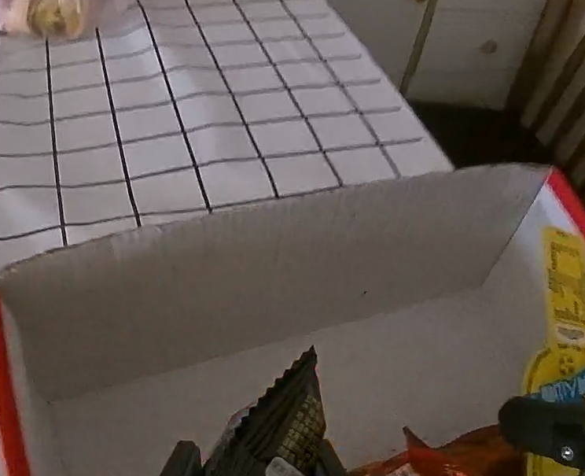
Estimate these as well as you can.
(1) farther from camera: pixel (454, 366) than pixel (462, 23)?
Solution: no
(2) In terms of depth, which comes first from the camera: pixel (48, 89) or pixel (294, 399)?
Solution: pixel (294, 399)
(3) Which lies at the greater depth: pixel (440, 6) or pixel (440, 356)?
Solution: pixel (440, 6)
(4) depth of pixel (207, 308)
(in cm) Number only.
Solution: 26.8
